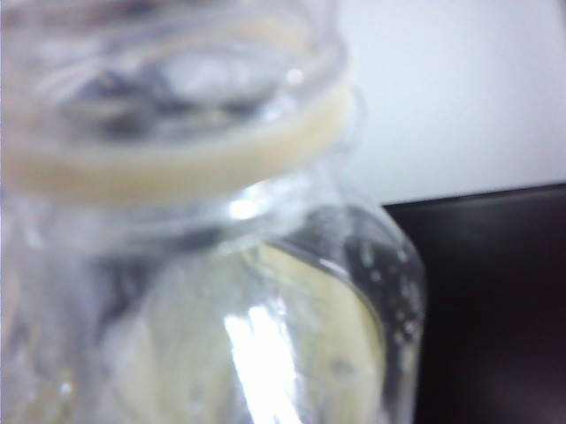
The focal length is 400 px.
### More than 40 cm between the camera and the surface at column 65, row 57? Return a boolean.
false

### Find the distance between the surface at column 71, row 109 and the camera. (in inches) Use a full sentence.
The surface at column 71, row 109 appears at a camera distance of 9.2 in.

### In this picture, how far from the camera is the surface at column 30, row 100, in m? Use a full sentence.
The camera is separated from the surface at column 30, row 100 by 0.233 m.

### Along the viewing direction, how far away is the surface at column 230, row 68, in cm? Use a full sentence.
The estimated depth of the surface at column 230, row 68 from the camera is 26.1 cm.

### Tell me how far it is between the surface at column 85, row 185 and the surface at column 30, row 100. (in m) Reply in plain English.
Straight-line distance, the surface at column 85, row 185 to the surface at column 30, row 100: 0.066 m.

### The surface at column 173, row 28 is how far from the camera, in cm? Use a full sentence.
The estimated depth of the surface at column 173, row 28 from the camera is 26.5 cm.

